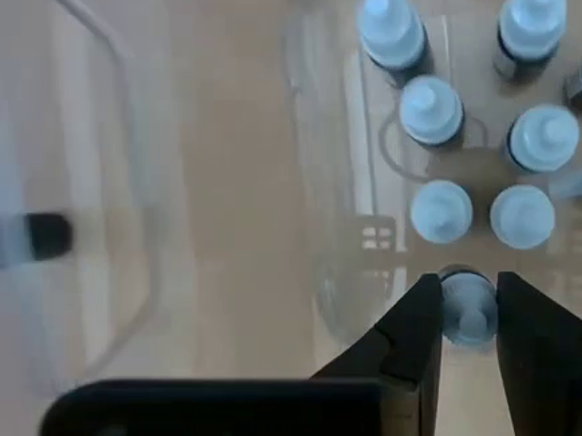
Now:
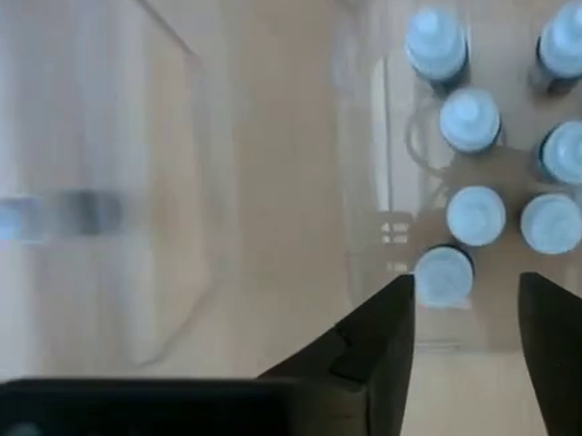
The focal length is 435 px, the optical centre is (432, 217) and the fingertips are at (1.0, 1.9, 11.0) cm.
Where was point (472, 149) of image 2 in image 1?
[435, 140]
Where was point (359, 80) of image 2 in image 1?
[320, 77]
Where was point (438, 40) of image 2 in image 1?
[391, 24]
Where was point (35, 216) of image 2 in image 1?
out of view
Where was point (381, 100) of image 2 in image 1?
[357, 103]
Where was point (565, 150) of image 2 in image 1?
[530, 135]
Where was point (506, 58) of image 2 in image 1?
[474, 47]
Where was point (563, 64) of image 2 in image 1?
[525, 46]
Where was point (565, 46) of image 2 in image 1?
[524, 26]
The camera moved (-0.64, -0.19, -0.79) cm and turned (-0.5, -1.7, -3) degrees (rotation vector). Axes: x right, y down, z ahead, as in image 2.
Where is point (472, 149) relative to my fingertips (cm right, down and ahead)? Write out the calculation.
Match in image 1: (435, 140)
Lens distortion: small
With the camera's turn undone = (435, 140) rotated by (0.5, 1.7, 3) degrees = (452, 137)
Disparity in x = 452 - 472 = -20 px
Pixels from centre = 452 - 432 = 20 px
Depth = (focal length * move right - pixels from centre * move ahead) / disparity = (435 * (-0.64) - 20 * (-0.79)) / (-20) = (-278.4 - (-15.8)) / (-20) = -262.6 / (-20) = 13.1 cm
Right of the camera = (x - centre x) * depth / focal length = (472 - 432) * 13.1 / 435 = 1.2 cm
Down from the camera = (y - centre y) * depth / focal length = (149 - 217) * 13.1 / 435 = -2.0 cm
From the fingertips = (right, down, depth) - fingertips = (1.2, -2.0, 13.1) - (1.0, 1.9, 11.0) = (0.2, -3.9, 2.1) cm
Between the fingers? no
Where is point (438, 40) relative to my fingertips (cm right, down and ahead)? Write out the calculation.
Match in image 1: (391, 24)
Lens distortion: small
With the camera's turn undone = (391, 24) rotated by (0.5, 1.7, 3) degrees = (414, 18)
Disparity in x = 414 - 438 = -24 px
Pixels from centre = 414 - 432 = -18 px
Depth = (focal length * move right - pixels from centre * move ahead) / disparity = (435 * (-0.64) - (-18) * (-0.79)) / (-24) = (-278.4 - 14.22) / (-24) = -292.62 / (-24) = 12.2 cm
Right of the camera = (x - centre x) * depth / focal length = (438 - 432) * 12.2 / 435 = 0.2 cm
Down from the camera = (y - centre y) * depth / focal length = (40 - 217) * 12.2 / 435 = -5.0 cm
From the fingertips = (right, down, depth) - fingertips = (0.2, -5.0, 12.2) - (1.0, 1.9, 11.0) = (-0.8, -6.9, 1.2) cm
Between the fingers? no
